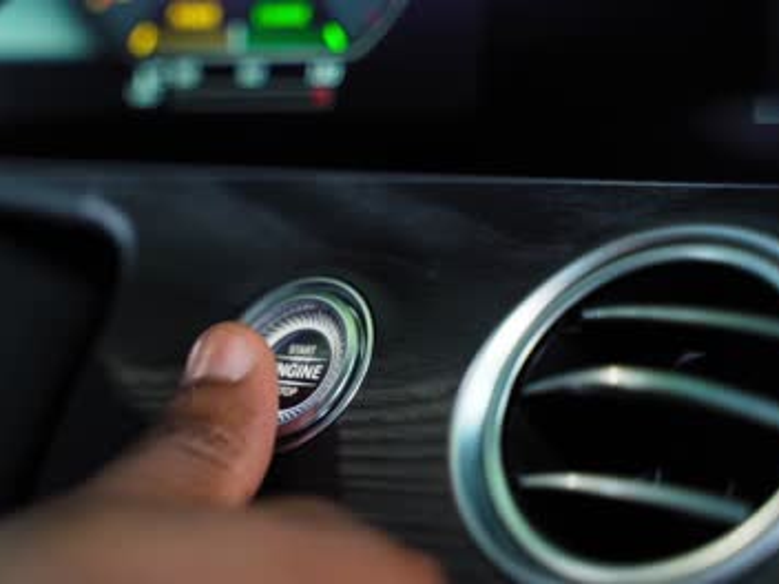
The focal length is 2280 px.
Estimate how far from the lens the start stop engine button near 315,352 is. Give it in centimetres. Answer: Roughly 50.1 cm from the viewpoint.
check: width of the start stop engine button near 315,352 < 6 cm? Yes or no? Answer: Yes.
